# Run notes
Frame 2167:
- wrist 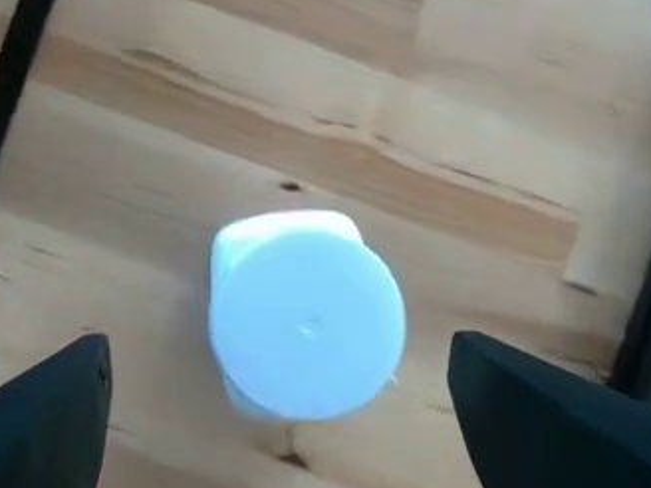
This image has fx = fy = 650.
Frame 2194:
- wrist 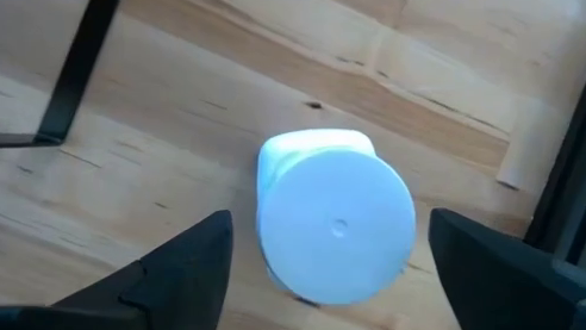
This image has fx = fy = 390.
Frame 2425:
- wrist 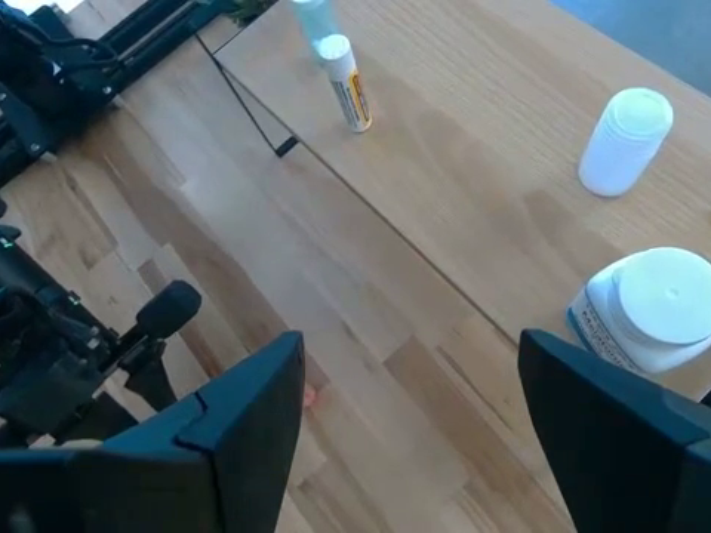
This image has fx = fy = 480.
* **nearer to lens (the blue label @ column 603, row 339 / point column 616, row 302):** Point column 616, row 302
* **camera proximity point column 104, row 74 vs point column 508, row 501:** Point column 508, row 501
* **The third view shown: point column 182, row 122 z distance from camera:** 56.5 centimeters
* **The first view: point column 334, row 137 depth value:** 22.9 centimeters
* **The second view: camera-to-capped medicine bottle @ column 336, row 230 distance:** 9.1 centimeters
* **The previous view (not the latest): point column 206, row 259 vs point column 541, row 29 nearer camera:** Point column 206, row 259
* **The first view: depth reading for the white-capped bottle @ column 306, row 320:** 12.6 centimeters
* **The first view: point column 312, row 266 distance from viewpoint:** 12.6 centimeters
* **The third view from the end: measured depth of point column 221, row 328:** 12.4 centimeters
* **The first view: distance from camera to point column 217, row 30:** 22.3 centimeters
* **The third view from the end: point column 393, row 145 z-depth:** 23.3 centimeters
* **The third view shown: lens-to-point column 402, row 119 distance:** 33.2 centimeters
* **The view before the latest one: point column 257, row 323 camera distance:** 18.5 centimeters
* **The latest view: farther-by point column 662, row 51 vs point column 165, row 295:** 100.6 centimeters
